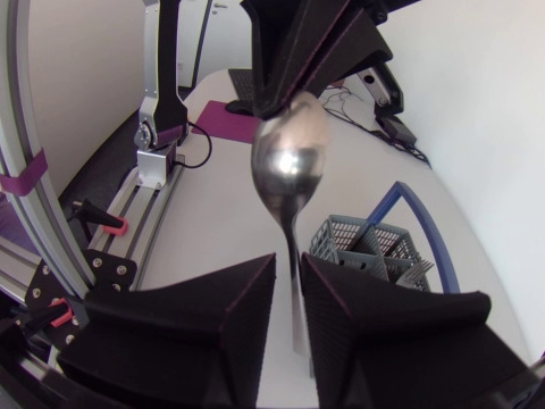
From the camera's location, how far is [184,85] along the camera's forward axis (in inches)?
100.14

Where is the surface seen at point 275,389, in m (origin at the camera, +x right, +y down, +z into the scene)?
(-0.001, 0.242, 0.275)

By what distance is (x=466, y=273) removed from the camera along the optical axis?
0.513 metres

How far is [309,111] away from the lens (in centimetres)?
7.6

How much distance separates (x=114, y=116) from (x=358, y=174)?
5.856 ft

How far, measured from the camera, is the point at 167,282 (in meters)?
0.354

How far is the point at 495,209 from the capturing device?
59.1 centimetres

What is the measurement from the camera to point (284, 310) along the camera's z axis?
36.8 centimetres

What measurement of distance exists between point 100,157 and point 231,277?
1.849m

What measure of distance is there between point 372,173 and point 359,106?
2.308ft

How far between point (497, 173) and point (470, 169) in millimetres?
128

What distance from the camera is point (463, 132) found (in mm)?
755

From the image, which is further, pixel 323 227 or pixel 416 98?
pixel 416 98

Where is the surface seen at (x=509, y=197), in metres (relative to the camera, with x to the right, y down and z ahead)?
(0.716, -0.011, 0.539)

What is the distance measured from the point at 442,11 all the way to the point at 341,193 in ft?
3.792

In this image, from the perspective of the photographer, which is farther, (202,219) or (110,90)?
(110,90)

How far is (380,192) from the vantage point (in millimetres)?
677

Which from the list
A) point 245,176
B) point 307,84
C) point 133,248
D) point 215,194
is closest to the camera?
point 307,84

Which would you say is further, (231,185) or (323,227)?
(231,185)

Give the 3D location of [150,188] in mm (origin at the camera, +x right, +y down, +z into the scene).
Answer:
(-219, -27, 426)

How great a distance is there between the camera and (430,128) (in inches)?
37.42

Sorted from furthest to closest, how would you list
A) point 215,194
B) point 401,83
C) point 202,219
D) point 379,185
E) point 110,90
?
point 110,90, point 401,83, point 379,185, point 215,194, point 202,219

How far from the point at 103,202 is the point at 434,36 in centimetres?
196.7
